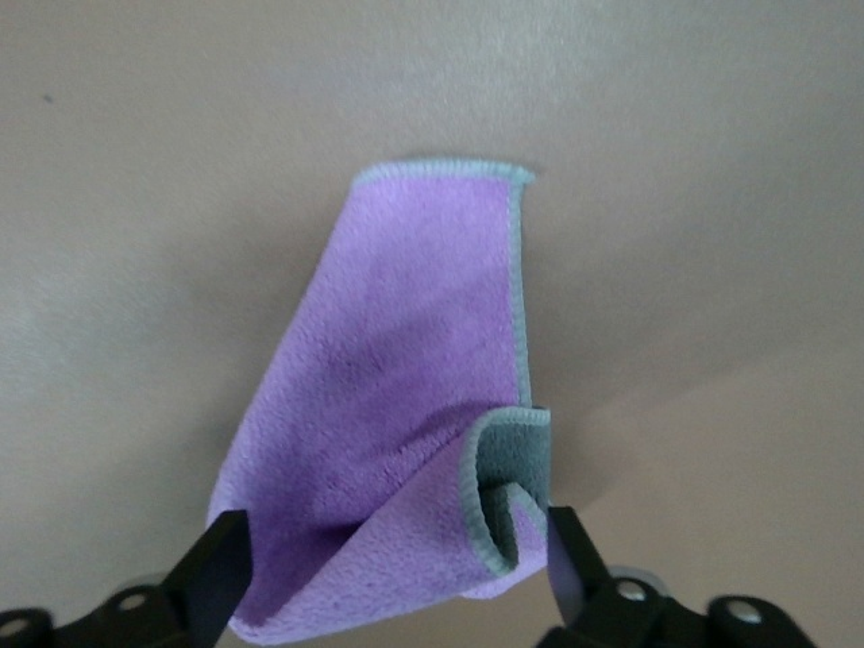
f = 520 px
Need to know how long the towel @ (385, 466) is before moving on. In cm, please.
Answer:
14 cm.
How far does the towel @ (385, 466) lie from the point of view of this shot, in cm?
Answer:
Somewhere near 19 cm.
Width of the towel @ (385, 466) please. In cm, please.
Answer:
It's about 10 cm across.
